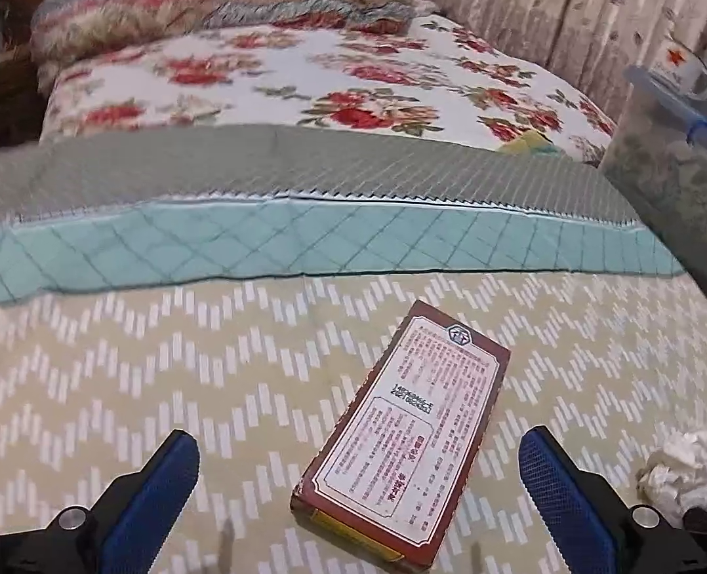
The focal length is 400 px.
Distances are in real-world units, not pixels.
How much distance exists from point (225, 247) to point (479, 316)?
0.164m

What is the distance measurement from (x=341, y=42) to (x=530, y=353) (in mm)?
1115

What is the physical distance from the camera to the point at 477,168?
41.5 cm

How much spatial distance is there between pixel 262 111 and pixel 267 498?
574 mm

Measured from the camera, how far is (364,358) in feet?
0.672

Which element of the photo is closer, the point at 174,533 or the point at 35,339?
the point at 174,533

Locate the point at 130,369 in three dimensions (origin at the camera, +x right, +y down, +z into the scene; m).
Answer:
(-0.109, 0.038, 0.172)

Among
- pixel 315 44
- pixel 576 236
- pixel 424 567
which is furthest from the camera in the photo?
pixel 315 44

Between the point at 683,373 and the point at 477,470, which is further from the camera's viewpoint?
the point at 683,373

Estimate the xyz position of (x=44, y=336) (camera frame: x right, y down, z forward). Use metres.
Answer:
(-0.167, 0.022, 0.170)

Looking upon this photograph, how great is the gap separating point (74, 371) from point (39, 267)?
0.300 ft

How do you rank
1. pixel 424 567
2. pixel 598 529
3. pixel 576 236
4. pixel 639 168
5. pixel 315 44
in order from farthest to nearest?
pixel 315 44 → pixel 639 168 → pixel 576 236 → pixel 424 567 → pixel 598 529

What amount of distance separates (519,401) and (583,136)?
0.918 metres

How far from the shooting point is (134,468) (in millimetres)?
140

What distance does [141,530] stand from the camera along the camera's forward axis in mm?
67

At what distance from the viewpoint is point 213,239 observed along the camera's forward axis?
0.247 metres

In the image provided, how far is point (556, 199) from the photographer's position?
1.350 ft

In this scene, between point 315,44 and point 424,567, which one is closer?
point 424,567

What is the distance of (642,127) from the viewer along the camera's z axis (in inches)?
20.18

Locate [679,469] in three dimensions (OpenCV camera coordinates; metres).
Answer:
(0.184, 0.097, 0.153)

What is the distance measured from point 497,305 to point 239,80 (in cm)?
67.4

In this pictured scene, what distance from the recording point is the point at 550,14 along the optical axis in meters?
1.049

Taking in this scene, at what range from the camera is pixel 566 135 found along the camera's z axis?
0.808 metres
